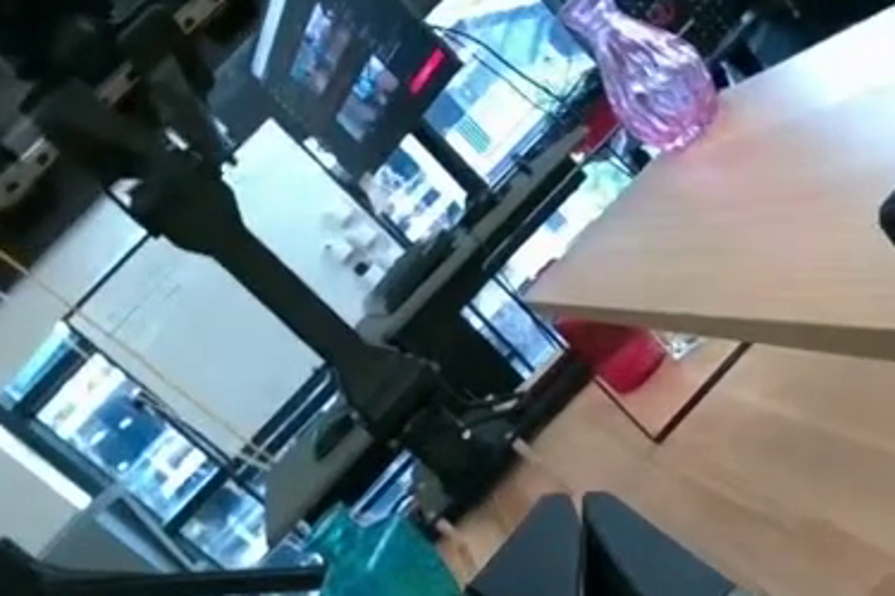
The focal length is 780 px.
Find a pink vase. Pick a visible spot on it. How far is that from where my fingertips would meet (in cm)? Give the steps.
Where the fingertips would meet: at (580, 523), depth ≈ 10.9 cm
Pink vase: at (657, 77), depth ≈ 46.1 cm
Forward = object depth - fingertip depth = 46.1 - 10.9 = 35.2 cm
Right of the fingertips ≈ 8.0 cm
Down from the fingertips ≈ -20.6 cm
Distance = sqrt(forward^2 + right^2 + down^2) = sqrt(35.2^2 + 8.0^2 + (-20.6)^2) = 41.6 cm
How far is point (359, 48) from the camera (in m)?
1.266
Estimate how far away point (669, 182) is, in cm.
45.0
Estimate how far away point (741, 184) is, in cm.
34.0
